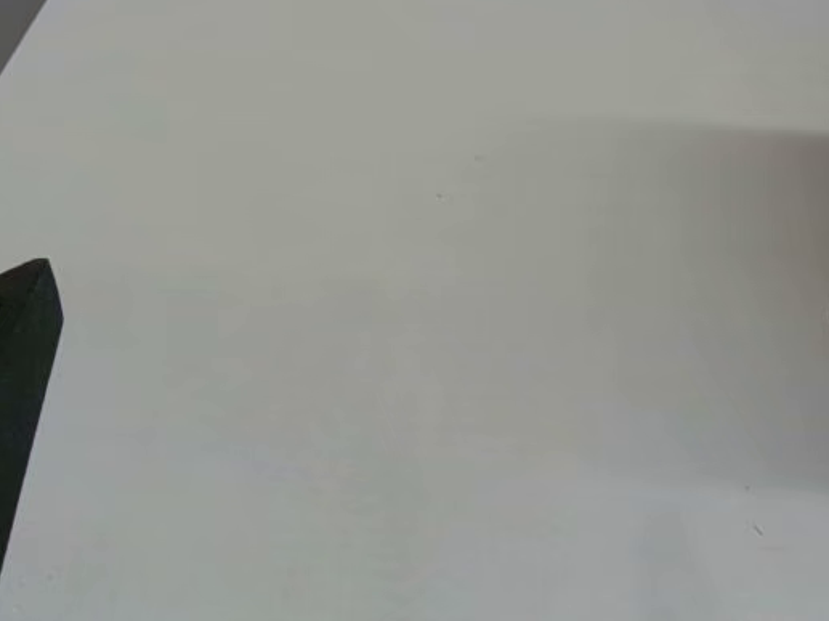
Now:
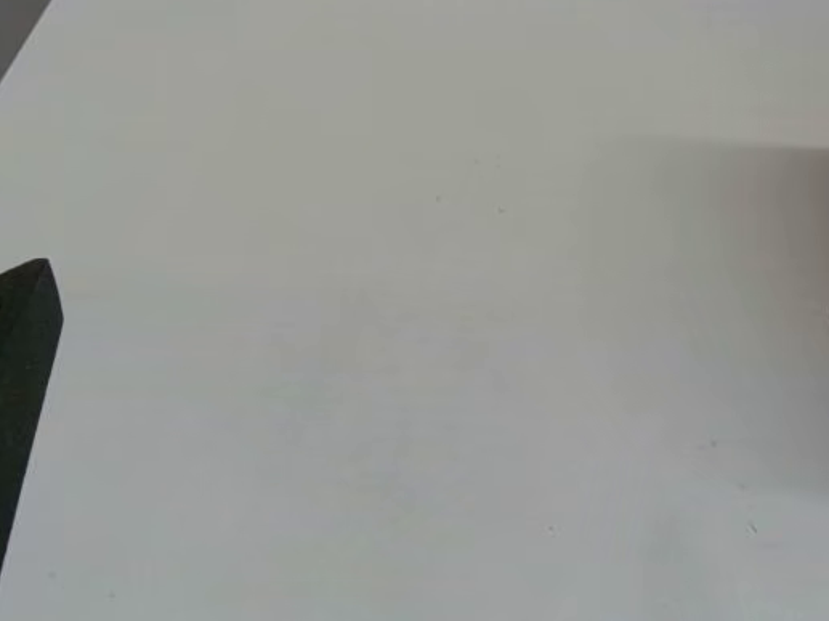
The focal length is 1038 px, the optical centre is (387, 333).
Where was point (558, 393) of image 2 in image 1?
[561, 394]
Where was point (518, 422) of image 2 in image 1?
[520, 423]
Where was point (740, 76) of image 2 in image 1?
[744, 73]
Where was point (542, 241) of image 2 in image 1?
[545, 239]
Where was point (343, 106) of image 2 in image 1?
[344, 103]
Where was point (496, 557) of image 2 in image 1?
[497, 560]
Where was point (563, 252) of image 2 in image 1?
[566, 251]
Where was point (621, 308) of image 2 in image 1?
[624, 308]
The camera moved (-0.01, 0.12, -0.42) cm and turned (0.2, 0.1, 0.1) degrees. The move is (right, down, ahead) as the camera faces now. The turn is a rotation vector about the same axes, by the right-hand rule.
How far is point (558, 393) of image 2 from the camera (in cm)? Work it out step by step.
Same point in image 1: (561, 394)
Lens distortion: small
With the camera's turn undone = (561, 394) rotated by (-0.2, -0.1, -0.1) degrees = (559, 397)
Disparity in y = 397 − 393 = 4 px, too small to triangulate
Estimated depth ≈ 38.0 cm
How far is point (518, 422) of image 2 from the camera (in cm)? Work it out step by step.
Same point in image 1: (520, 423)
Lens distortion: small
With the camera's turn undone = (520, 423) rotated by (-0.2, -0.1, -0.1) degrees = (518, 426)
Disparity in y = 426 − 422 = 4 px, too small to triangulate
Estimated depth ≈ 37.0 cm
